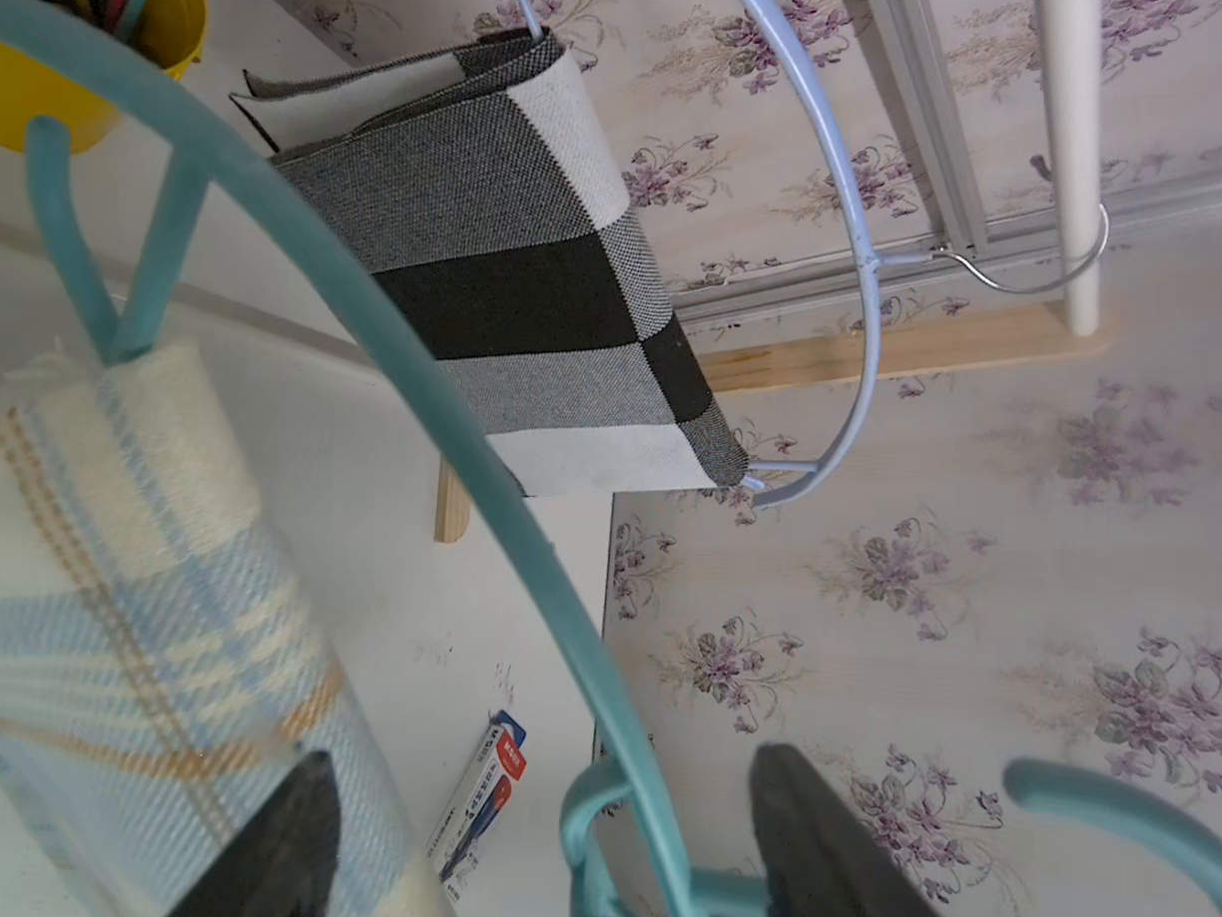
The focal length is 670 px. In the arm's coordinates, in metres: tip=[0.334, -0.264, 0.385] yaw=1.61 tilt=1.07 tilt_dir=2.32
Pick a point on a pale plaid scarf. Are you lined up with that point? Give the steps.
Pale plaid scarf: at (104, 596)
Where the gripper would land if it went straight down: (211, 677)
Offset right in the image: about -0.017 m
Offset up in the image: about 0.017 m
Image right, in the arm's axes = (cos(yaw), sin(yaw)) = (cos(1.61), sin(1.61)) = (-0.039, 0.999)
Image up, in the arm's axes = (-sin(yaw), cos(yaw)) = (-0.999, -0.039)
Move = offset right * image right + offset up * image up = -0.017 * (-0.039, 0.999) + 0.017 * (-0.999, -0.039) = (-0.016, -0.018) m
New position = tip + move = (0.334, -0.264) + (-0.016, -0.018) = (0.318, -0.282) m
Length of the move = sqrt((-0.016)^2 + (-0.018)^2) = 0.024 m
Lined up (within 0.02 m)? 0.024 >= 0.02, so no
